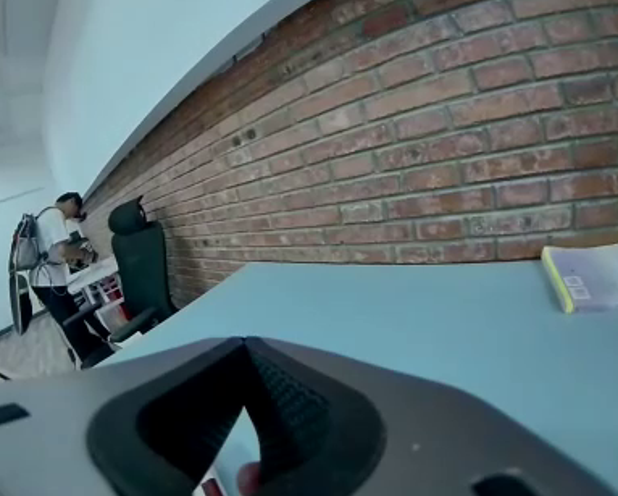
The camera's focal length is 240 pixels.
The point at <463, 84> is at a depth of 40.2 cm.
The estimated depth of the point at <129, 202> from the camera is 101.9 cm.
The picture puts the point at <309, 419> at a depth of 7.1 cm.
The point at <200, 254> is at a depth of 110.4 cm.
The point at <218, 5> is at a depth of 39.0 cm.
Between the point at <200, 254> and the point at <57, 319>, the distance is 121.7 cm.
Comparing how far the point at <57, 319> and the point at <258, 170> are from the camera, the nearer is the point at <258, 170>.
